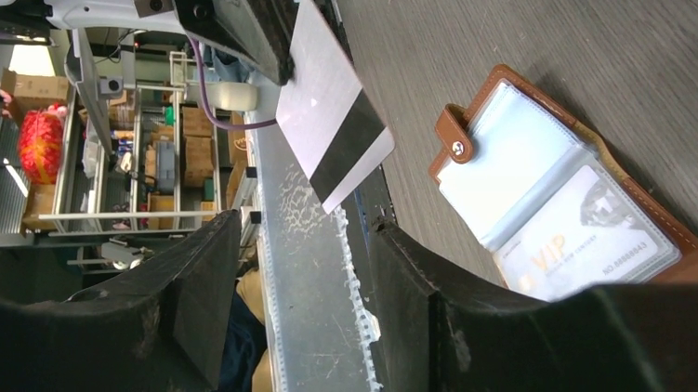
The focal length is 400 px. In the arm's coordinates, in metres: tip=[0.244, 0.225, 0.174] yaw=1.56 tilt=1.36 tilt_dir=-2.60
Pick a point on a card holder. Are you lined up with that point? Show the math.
Card holder: at (689, 271)
Going straight down, the gripper lands at: (577, 220)
Error right in the picture ≈ 0.042 m
Error up in the picture ≈ -0.022 m
Picture right, in the arm's axes = (cos(yaw), sin(yaw)) = (cos(1.56), sin(1.56)) = (0.011, 1.000)
Picture up, in the arm's axes = (-sin(yaw), cos(yaw)) = (-1.000, 0.011)
Move = error right * picture right + error up * picture up = 0.042 * (0.011, 1.000) + (-0.022) * (-1.000, 0.011) = (0.022, 0.042) m
New position = tip + move = (0.244, 0.225) + (0.022, 0.042) = (0.266, 0.267) m
Length of the move = sqrt(0.022^2 + 0.042^2) = 0.047 m
Lined up (within 0.02 m)? 0.047 >= 0.02, so no
